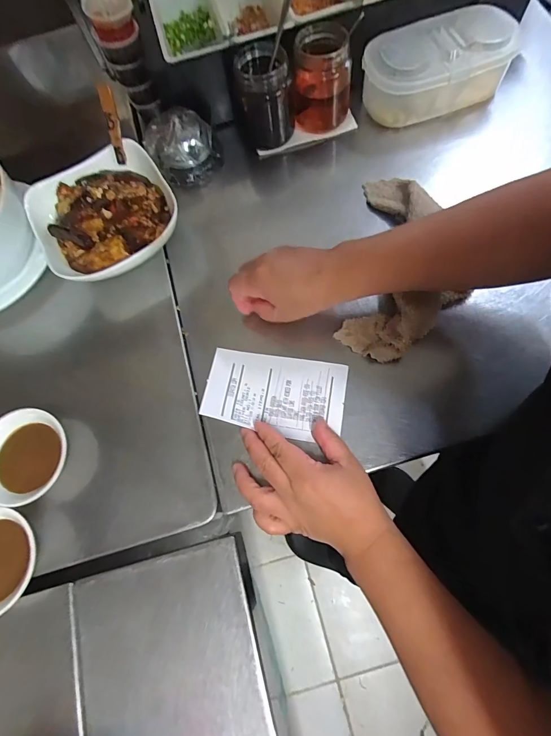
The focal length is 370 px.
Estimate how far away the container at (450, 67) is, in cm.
43.0
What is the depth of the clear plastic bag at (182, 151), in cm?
44.5
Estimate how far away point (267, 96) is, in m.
0.400
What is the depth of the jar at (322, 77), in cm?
42.6
